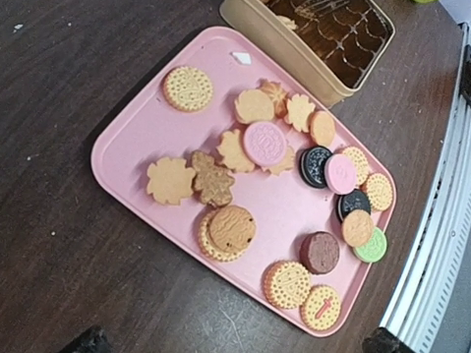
Question: What 3D move in camera directions (left/right, up/down, forward/back) takes the ruffled tan cookie at [236, 158] to the position of the tan swirl cookie at [170, 175]? [mm] Positive means right and up and forward. Answer in JSON.
Answer: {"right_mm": -56, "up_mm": -16, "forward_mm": -24}

Question: is the tan swirl cookie at [170, 175] less than 15 millimetres across
Answer in JSON.
Answer: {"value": false}

